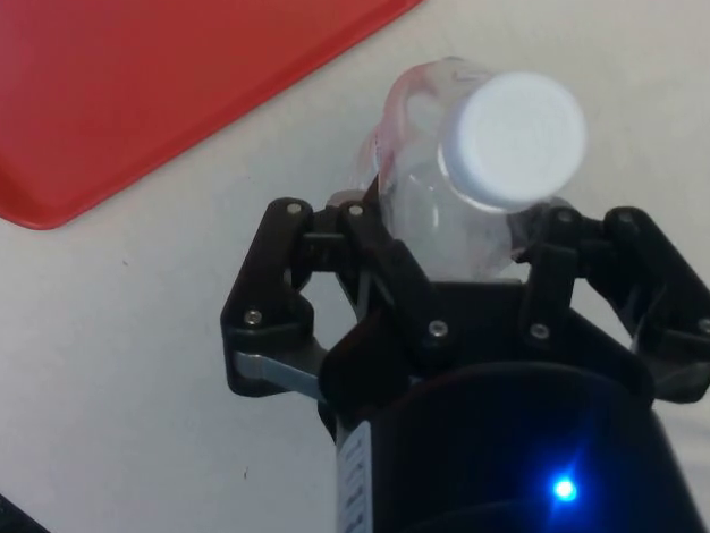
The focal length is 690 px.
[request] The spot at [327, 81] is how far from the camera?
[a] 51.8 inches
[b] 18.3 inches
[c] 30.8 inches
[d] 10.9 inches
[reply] [b]
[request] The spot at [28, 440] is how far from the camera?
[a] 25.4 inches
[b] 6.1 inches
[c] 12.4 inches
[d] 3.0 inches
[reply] [a]
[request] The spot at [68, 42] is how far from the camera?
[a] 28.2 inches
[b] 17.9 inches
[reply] [b]
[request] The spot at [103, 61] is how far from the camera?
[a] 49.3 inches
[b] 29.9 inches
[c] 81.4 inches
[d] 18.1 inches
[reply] [d]
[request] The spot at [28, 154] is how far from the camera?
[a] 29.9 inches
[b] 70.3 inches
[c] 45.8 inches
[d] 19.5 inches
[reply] [d]
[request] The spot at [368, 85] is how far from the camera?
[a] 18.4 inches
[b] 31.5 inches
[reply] [a]
